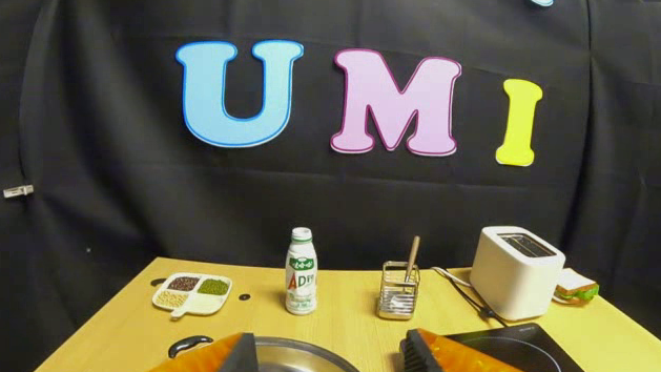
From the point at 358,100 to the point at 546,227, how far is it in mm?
793

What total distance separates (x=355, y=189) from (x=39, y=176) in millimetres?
937

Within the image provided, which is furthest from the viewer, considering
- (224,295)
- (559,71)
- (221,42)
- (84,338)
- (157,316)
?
(559,71)

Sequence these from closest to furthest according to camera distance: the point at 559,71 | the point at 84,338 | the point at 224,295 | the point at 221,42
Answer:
the point at 84,338, the point at 224,295, the point at 221,42, the point at 559,71

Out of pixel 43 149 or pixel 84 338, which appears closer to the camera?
pixel 84 338

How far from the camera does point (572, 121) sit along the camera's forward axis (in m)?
0.914

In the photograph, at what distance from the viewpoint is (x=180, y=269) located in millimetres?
781

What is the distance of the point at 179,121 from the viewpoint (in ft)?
2.615

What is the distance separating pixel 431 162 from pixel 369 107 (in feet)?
0.797

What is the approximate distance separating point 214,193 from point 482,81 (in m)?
0.836

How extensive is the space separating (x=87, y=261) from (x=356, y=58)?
1.024 meters

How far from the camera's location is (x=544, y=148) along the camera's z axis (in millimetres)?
922

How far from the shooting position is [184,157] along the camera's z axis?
0.823 meters

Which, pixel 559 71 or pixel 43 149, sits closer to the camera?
pixel 43 149

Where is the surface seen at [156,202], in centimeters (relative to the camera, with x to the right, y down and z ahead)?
(-46.9, 5.1, 81.9)

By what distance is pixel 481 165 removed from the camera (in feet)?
2.996

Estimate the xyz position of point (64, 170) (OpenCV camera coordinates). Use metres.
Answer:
(-0.760, -0.046, 0.742)

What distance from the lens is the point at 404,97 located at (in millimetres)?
852

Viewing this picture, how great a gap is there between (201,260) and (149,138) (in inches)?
15.89

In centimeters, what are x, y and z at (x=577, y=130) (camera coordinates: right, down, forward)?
(85.6, -21.3, 92.3)

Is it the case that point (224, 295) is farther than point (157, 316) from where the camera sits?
Yes

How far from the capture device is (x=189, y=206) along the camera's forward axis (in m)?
0.846

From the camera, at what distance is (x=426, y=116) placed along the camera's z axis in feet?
2.842
